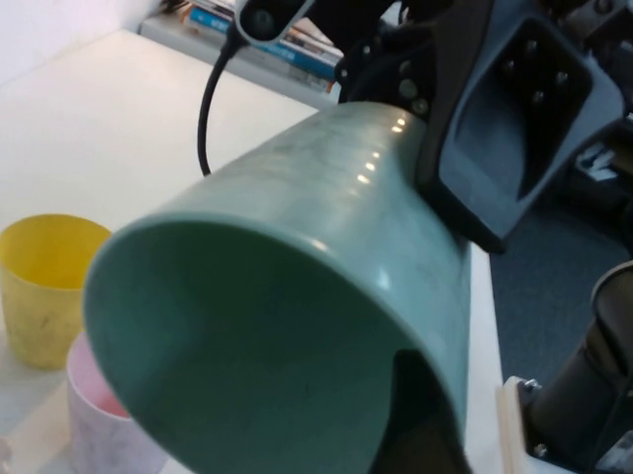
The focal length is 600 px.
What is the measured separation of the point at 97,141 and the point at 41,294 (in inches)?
15.18

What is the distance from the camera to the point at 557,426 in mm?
490

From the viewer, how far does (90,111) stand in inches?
30.78

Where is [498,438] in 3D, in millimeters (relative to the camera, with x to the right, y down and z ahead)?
(168, 176, 544)

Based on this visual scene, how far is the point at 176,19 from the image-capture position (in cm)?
119.6

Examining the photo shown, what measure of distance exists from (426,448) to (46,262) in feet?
1.394

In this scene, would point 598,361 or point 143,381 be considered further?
point 598,361

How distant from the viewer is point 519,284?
215.2cm

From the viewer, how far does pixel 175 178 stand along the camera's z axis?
718 mm

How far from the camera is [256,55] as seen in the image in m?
1.124

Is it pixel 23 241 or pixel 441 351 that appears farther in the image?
pixel 23 241

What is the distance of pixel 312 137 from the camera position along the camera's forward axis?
0.142m

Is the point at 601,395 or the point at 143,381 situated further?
the point at 601,395

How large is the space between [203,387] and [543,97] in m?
0.129

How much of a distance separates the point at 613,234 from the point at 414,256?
3129mm

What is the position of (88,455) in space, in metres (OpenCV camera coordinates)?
(-0.133, 0.125, 0.356)

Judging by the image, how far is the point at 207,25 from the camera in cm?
115.7

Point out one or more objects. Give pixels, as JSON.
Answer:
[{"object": "yellow cup", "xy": [45, 286]}]
